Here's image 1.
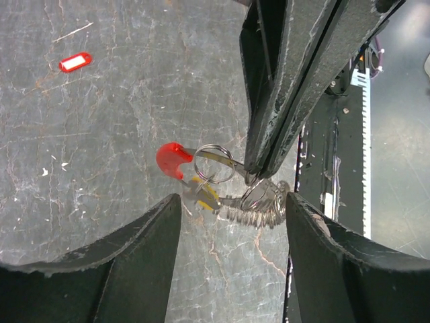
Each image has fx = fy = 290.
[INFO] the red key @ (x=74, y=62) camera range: 45.2 cm.
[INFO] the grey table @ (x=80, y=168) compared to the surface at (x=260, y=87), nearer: The surface at (x=260, y=87).
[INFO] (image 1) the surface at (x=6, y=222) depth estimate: 37.4 cm.
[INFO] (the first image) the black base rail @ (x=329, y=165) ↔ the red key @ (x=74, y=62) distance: 42.9 cm.
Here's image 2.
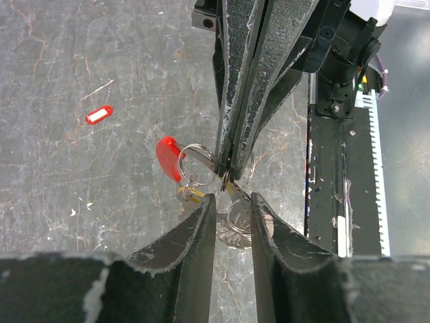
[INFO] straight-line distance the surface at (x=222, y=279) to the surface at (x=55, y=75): 47.4 cm.
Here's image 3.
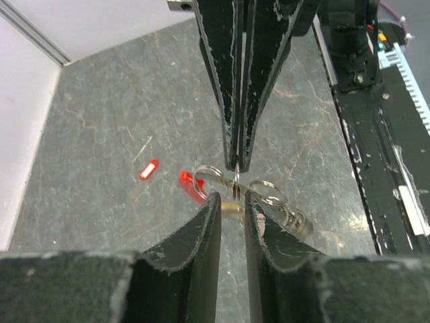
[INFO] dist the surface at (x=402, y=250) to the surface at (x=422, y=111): 22.0 cm.
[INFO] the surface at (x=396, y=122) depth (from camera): 43.4 cm.
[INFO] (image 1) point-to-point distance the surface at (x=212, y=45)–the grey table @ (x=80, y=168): 29.1 cm.
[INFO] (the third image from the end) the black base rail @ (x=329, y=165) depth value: 46.1 cm.
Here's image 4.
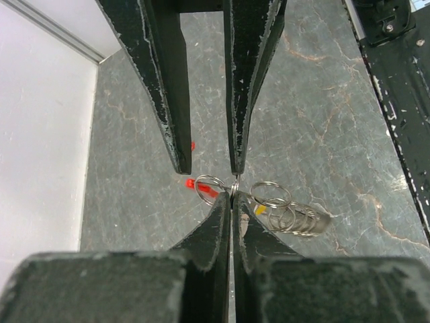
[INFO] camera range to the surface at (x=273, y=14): 8.9 cm.
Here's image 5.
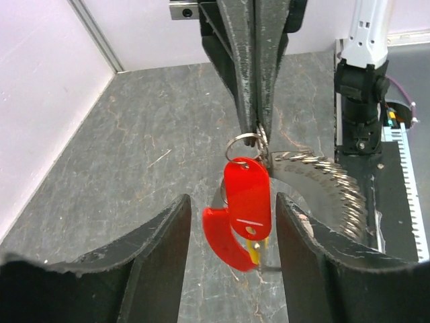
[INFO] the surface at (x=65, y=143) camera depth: 83.7 cm.
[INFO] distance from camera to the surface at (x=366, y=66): 45.2 cm.
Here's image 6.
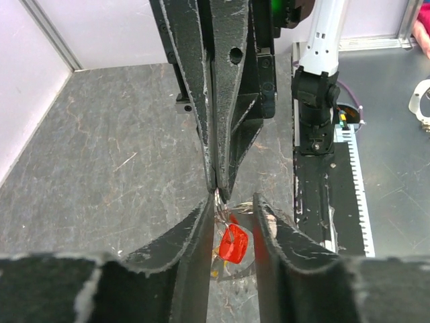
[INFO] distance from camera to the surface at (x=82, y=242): 60.1 cm.
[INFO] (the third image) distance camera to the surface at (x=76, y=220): 59.9 cm.
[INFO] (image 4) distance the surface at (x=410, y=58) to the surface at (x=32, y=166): 80.2 cm.
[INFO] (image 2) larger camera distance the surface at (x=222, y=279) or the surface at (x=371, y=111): The surface at (x=371, y=111).
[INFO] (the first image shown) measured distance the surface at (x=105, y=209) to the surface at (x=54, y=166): 9.1 cm.
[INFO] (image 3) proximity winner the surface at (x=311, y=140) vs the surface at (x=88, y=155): The surface at (x=311, y=140).
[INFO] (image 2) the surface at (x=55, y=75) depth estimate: 56.0 cm.
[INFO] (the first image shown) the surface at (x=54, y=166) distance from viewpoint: 40.3 cm.
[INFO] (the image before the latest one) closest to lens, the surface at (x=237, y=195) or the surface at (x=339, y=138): The surface at (x=237, y=195).
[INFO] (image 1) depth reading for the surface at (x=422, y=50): 57.9 cm.
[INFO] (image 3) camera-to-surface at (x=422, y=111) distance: 42.8 cm.
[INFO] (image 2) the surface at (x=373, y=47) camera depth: 43.7 cm.
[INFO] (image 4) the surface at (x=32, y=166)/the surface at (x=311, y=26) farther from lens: The surface at (x=32, y=166).
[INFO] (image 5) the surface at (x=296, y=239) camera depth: 9.2 cm.
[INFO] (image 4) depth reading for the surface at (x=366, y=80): 44.6 cm.
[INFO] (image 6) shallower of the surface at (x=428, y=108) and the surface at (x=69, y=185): The surface at (x=428, y=108).
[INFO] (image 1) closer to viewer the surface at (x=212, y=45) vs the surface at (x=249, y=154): The surface at (x=249, y=154).
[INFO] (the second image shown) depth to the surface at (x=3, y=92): 54.2 cm.
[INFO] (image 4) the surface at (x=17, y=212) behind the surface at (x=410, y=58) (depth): 24.2 cm.
